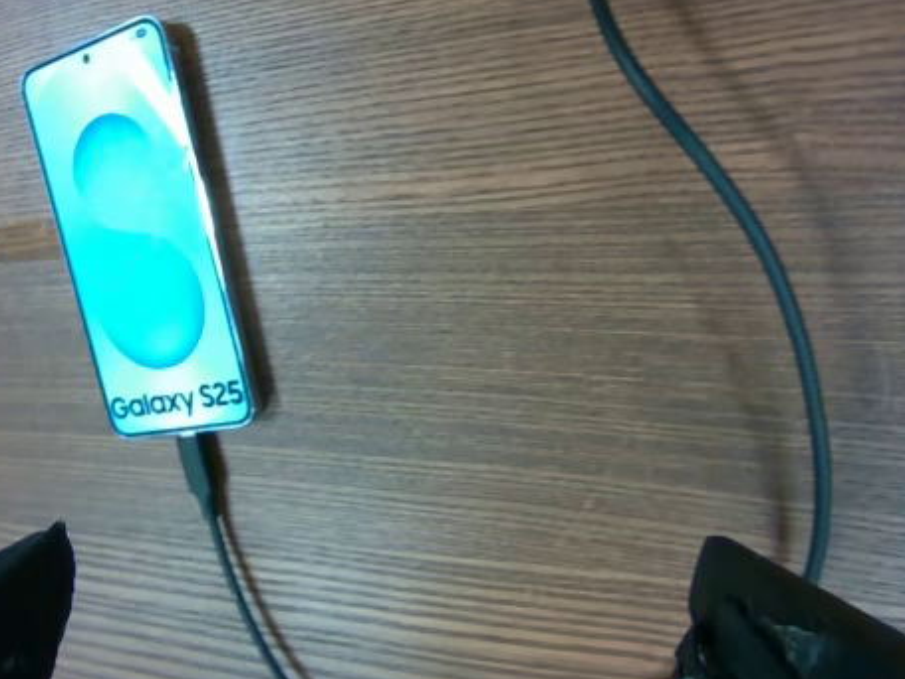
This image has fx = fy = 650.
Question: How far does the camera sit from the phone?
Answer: 0.229 m.

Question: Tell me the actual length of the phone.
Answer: 0.145 m.

